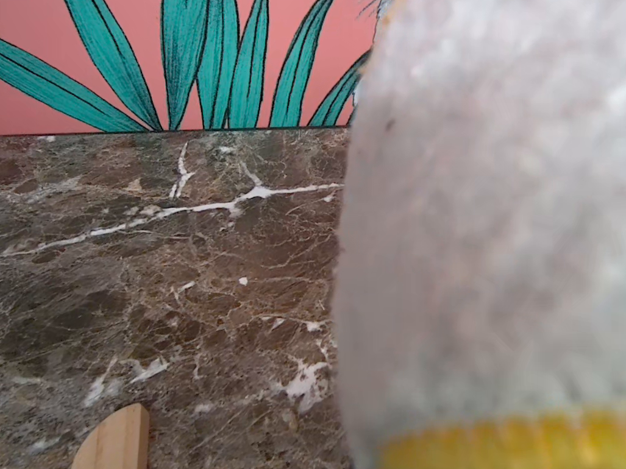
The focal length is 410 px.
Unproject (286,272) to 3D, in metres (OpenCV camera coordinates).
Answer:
(-0.016, 0.025, 0.301)

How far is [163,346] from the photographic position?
0.904ft

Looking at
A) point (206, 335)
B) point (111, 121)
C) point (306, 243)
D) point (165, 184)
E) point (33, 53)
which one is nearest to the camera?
point (206, 335)

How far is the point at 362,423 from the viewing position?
0.257 ft

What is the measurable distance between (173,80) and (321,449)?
0.346 meters

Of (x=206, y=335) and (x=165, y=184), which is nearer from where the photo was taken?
(x=206, y=335)

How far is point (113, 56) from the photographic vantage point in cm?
41.0

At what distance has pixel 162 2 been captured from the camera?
374 mm

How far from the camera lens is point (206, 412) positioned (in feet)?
0.804

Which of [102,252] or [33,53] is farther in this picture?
[33,53]

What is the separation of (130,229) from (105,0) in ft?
0.615

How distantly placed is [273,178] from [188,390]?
0.175m

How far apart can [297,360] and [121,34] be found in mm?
317

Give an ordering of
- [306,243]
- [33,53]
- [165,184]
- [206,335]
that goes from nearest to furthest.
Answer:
[206,335]
[306,243]
[165,184]
[33,53]

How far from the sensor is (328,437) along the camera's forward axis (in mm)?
227

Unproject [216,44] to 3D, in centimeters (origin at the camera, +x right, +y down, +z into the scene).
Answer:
(-8.6, -16.5, 39.7)

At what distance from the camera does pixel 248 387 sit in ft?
0.824

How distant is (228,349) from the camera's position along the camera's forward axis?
26.8 cm

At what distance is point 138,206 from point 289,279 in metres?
0.145

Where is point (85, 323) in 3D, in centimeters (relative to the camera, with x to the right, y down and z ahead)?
(-13.9, 5.2, 29.3)

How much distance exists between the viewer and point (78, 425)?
25.1 cm

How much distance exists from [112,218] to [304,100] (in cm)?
20.3

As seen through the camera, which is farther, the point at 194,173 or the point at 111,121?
the point at 111,121
